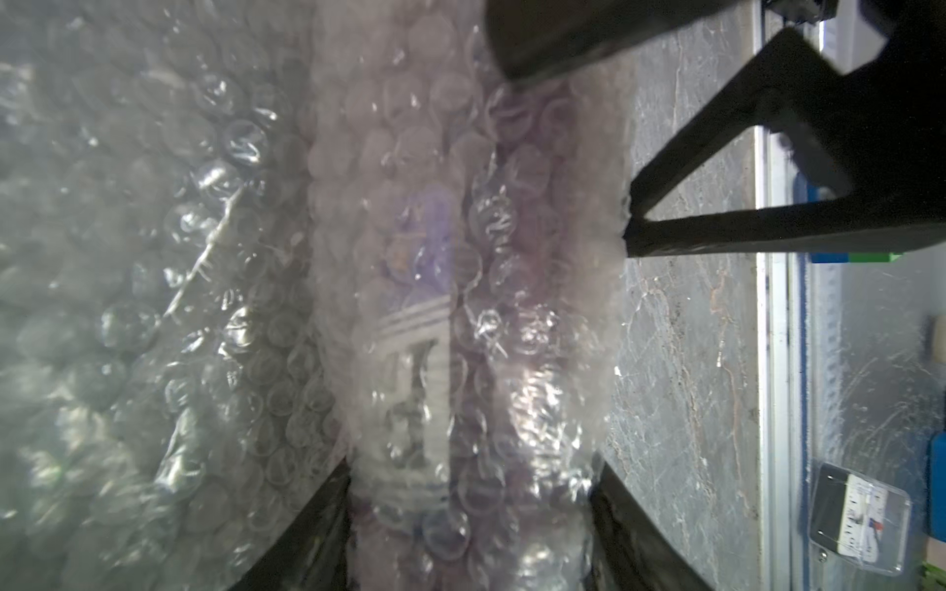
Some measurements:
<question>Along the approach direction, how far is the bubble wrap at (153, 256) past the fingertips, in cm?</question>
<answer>1.3</answer>
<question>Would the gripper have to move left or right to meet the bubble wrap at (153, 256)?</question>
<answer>left</answer>
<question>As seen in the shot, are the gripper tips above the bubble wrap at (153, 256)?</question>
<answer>no</answer>
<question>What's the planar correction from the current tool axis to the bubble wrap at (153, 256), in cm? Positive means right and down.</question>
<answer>-7.8, -5.7</answer>
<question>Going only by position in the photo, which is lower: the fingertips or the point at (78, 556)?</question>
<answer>the point at (78, 556)</answer>
